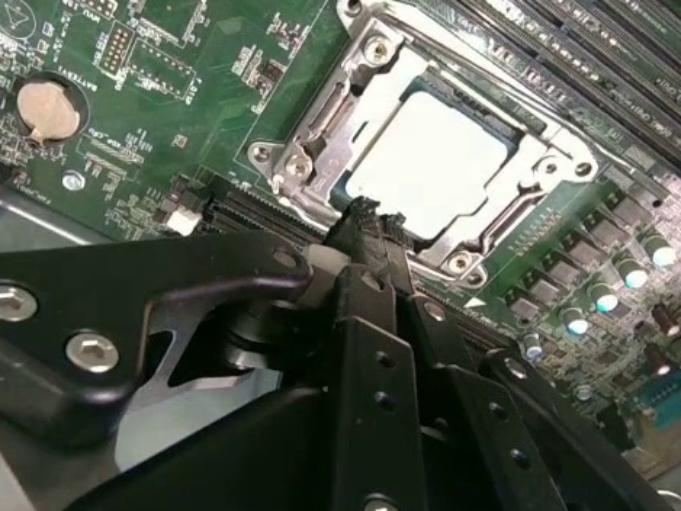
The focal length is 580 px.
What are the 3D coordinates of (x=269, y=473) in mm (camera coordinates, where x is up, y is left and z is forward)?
(-27, 9, 69)

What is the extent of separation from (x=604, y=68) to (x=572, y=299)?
9.2cm

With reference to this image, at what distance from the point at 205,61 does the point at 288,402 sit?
0.13 metres

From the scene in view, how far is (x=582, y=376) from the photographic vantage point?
0.25 m

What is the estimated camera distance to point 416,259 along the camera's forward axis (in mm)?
215

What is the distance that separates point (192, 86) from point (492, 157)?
99 mm

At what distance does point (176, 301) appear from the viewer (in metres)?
0.09

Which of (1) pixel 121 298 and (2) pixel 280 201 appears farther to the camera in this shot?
(2) pixel 280 201

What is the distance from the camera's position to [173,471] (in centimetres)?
6.4

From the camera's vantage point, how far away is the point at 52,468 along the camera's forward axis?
6.5cm

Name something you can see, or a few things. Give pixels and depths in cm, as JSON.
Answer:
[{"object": "cpu", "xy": [433, 151], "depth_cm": 18.7}]

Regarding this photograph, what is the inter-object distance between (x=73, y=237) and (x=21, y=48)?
67 mm

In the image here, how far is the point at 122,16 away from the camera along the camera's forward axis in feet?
0.57

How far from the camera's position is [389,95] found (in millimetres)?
177

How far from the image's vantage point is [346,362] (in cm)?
8.7

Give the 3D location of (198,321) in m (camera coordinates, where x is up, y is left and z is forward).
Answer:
(-0.011, 0.024, 0.095)

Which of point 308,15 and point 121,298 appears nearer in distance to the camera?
point 121,298
